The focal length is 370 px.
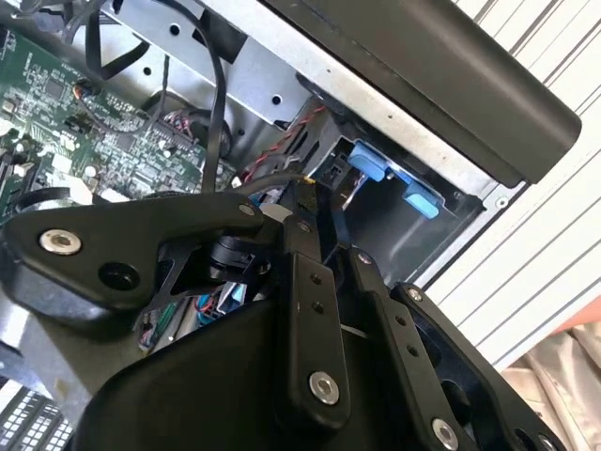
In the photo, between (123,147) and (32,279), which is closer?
(32,279)

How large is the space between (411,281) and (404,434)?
116 millimetres

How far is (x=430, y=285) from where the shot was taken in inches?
6.84

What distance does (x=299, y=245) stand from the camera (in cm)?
10.6

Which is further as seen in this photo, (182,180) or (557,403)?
(557,403)

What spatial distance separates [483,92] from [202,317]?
0.207 meters

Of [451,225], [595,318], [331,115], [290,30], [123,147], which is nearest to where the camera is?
[290,30]

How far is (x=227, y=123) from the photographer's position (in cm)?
29.4

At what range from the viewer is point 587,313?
0.489 metres

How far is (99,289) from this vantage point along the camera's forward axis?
0.206ft

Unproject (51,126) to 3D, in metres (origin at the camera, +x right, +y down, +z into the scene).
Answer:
(-0.191, -0.076, 0.282)

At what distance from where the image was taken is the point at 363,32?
12.3cm

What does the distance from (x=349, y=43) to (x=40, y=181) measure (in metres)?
0.289

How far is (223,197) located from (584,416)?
70.4 centimetres

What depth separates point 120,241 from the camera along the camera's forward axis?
0.074 m

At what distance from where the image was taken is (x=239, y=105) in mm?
288

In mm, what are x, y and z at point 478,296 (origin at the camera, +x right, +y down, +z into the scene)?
(189, 76, 390)

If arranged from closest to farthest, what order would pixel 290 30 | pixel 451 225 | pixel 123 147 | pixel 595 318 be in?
pixel 290 30 < pixel 451 225 < pixel 123 147 < pixel 595 318

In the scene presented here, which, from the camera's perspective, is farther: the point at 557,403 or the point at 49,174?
the point at 557,403

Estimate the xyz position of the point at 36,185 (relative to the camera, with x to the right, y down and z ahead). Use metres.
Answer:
(-0.216, -0.032, 0.301)

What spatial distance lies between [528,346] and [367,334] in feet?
1.409

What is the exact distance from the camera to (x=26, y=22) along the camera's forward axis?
257mm
